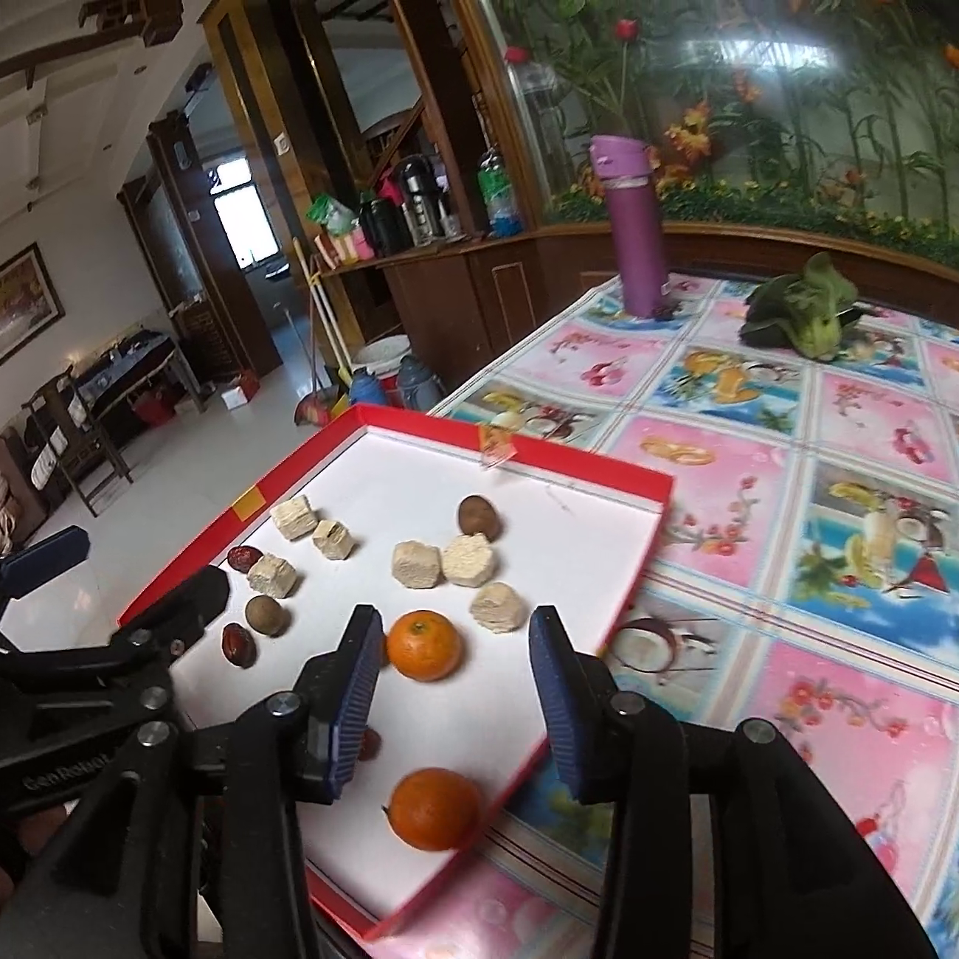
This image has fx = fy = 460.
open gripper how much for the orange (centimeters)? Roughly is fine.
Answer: 3 centimeters
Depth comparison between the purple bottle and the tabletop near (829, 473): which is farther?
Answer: the purple bottle
